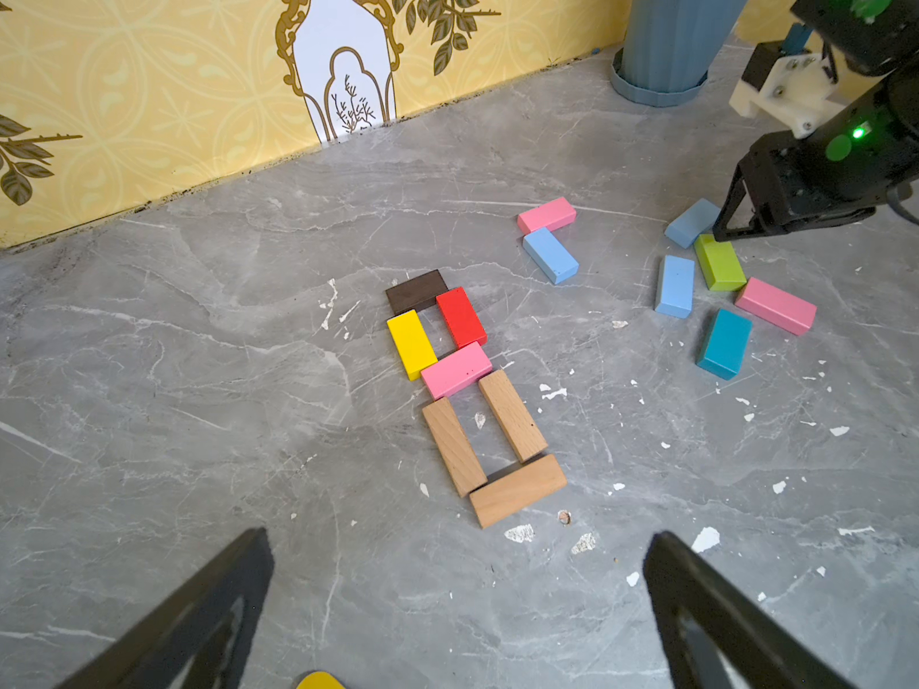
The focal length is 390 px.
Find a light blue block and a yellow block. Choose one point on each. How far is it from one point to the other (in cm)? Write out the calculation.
Light blue block: at (545, 250), depth ~ 40.9 cm
Yellow block: at (410, 340), depth ~ 36.5 cm
Difference in the image plane ~ 16.4 cm
Depth difference = 40.9 - 36.5 = 4.4 cm
Distance = sqrt(difference in the image plane**2 + depth difference**2) = sqrt(16.4**2 + 4.4**2) = 17.0 cm
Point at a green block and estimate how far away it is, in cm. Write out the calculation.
Pixel: (721, 266)
Opposite edges: (706, 233), (730, 290)
Span in pixels = sqrt((730 - 706)**2 + (290 - 233)**2) = 62 px
Actual span ~ 6.2 cm
Depth = focal length * actual span / span in pixels = 390 * 6.2 / 62 = 39.0 cm
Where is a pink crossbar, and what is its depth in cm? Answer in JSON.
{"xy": [763, 300], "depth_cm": 36.6}
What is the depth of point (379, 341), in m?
0.383
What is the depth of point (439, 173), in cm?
49.8
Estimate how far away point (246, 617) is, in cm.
9.2
